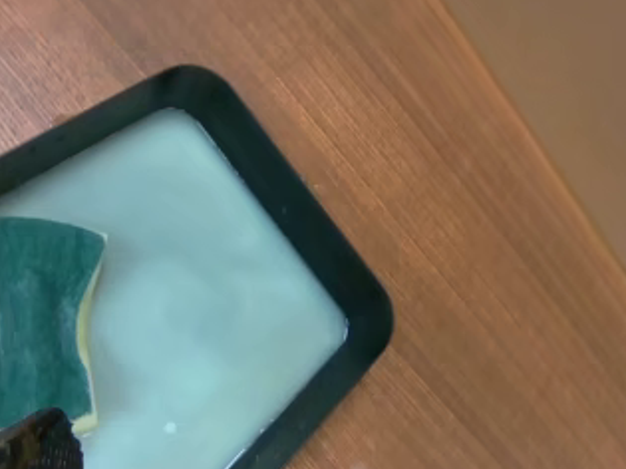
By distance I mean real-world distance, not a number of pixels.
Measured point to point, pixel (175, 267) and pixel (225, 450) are 9.6 cm apart.
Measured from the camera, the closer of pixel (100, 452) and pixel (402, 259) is pixel (100, 452).
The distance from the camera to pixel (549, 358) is 47.1 cm.
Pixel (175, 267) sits 35.0 cm from the camera.
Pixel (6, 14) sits 34.8 cm from the camera.
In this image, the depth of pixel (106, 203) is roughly 34.2 cm.
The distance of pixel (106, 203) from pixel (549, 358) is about 32.8 cm.
